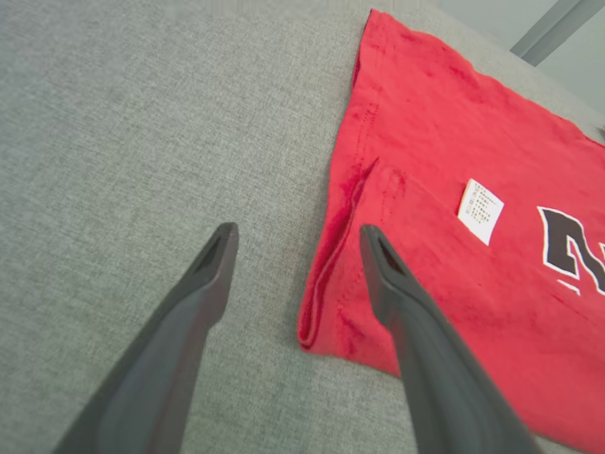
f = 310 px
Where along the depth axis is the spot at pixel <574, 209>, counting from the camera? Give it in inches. Close to 8.5 in.
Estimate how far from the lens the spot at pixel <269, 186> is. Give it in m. Maybe 0.147 m.
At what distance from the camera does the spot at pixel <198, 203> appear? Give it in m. Roughly 0.133 m.
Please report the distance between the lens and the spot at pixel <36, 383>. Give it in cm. 10.0 cm.
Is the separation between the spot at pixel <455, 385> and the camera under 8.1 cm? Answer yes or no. yes
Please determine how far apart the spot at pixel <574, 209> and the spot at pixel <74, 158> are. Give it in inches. approx 11.8 in
